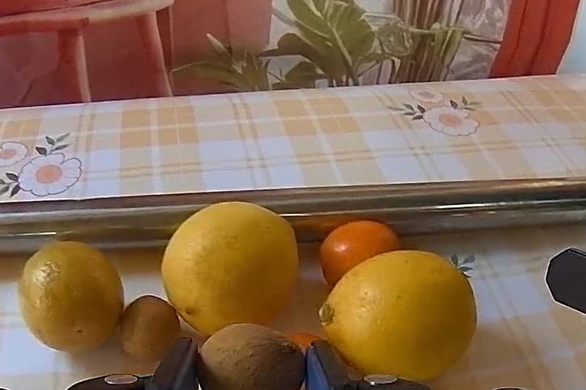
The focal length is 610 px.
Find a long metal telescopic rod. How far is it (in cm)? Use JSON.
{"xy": [417, 208], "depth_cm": 29.5}
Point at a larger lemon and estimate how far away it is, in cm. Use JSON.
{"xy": [403, 310], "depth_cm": 22.0}
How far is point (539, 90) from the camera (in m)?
0.448
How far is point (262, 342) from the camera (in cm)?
13.8
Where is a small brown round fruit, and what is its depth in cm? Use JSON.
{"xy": [251, 368], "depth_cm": 13.4}
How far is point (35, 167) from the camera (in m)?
0.354
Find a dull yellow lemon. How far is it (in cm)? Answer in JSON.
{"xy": [229, 267], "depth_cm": 23.7}
